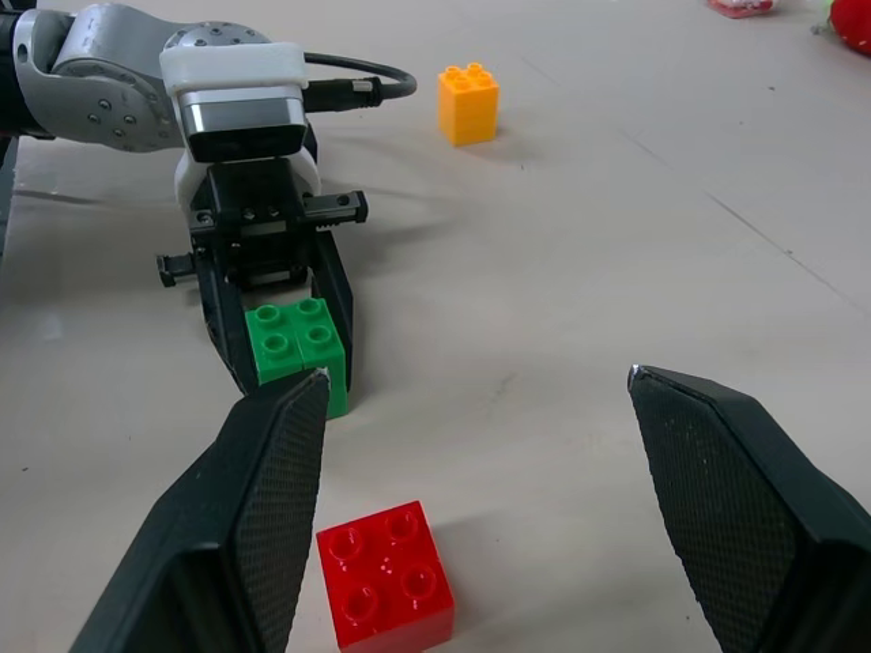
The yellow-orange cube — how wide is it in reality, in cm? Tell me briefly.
The yellow-orange cube is approximately 3.8 cm in width.

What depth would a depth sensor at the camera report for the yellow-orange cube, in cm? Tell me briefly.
The camera sees the yellow-orange cube at a depth of 33.6 cm.

